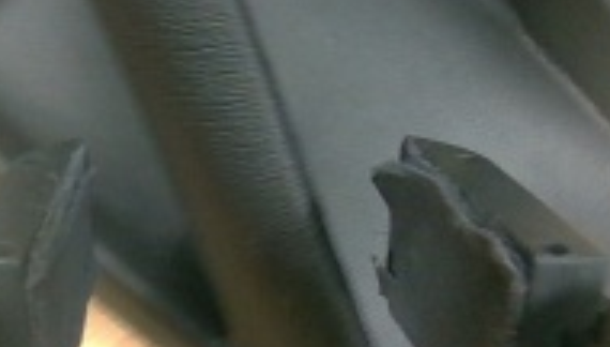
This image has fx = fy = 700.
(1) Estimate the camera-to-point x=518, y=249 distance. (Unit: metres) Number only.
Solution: 0.083
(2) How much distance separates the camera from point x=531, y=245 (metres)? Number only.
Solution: 0.082
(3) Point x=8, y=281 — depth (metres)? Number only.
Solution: 0.071
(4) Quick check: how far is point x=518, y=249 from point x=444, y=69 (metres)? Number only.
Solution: 0.096
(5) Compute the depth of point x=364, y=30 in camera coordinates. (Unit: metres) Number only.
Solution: 0.169
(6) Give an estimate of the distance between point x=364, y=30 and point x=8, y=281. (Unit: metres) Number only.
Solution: 0.117
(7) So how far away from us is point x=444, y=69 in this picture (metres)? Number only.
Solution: 0.173
